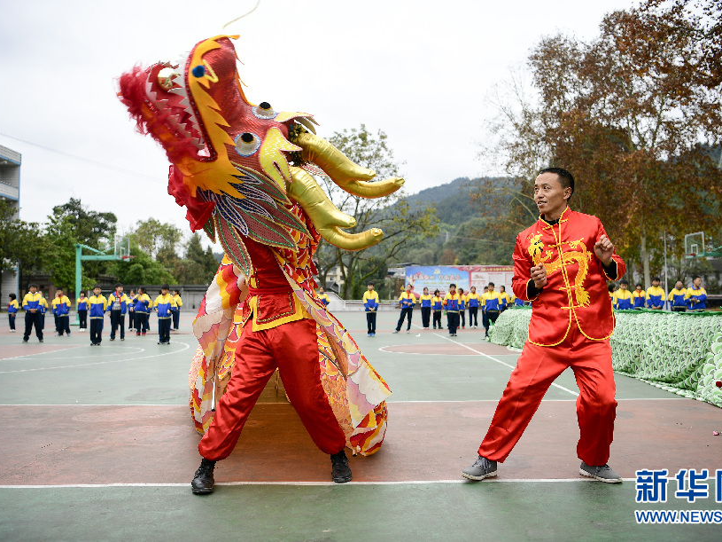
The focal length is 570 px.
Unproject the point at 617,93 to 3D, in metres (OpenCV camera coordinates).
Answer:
(9.99, -6.91, 22.22)

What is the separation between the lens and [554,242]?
3.83 metres

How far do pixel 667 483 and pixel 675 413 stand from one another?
2.57 meters

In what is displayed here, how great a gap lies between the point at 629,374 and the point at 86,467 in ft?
24.9

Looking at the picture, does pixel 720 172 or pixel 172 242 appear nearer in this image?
pixel 720 172

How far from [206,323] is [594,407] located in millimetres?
2801

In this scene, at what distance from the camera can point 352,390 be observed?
162 inches

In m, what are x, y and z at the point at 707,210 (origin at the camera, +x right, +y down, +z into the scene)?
(18.40, -3.20, 30.19)

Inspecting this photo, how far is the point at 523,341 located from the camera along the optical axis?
12947mm

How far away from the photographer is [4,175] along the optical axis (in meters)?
42.4

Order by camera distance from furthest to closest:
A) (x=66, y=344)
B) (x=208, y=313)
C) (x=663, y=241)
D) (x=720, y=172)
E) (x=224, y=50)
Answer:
(x=663, y=241) → (x=720, y=172) → (x=66, y=344) → (x=208, y=313) → (x=224, y=50)

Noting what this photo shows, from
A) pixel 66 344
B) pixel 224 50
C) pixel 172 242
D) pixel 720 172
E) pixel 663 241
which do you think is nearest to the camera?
pixel 224 50

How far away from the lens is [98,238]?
59813mm

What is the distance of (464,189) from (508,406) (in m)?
27.3

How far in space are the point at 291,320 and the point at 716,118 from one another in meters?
21.6

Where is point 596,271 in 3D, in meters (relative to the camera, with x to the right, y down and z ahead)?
(1.53, 0.00, 3.70)

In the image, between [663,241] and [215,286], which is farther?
[663,241]

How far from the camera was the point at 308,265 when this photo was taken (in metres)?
4.08

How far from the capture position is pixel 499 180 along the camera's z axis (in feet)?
93.2

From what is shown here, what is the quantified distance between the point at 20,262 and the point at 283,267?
123ft

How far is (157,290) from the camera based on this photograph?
4467cm

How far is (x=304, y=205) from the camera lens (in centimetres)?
353

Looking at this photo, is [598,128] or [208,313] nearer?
[208,313]
